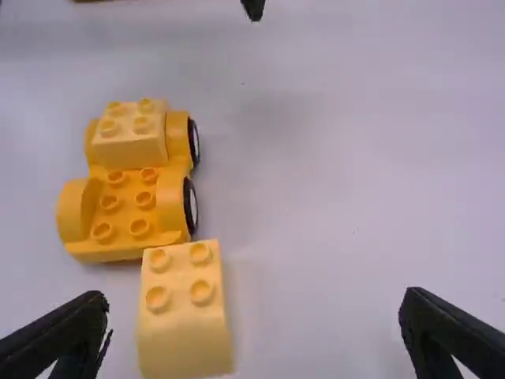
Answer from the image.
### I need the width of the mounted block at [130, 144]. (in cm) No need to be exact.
3 cm.

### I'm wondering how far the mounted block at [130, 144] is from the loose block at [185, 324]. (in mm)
90 mm.

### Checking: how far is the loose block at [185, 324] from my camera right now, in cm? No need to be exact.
11 cm.

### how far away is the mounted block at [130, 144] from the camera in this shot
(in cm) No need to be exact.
15 cm.

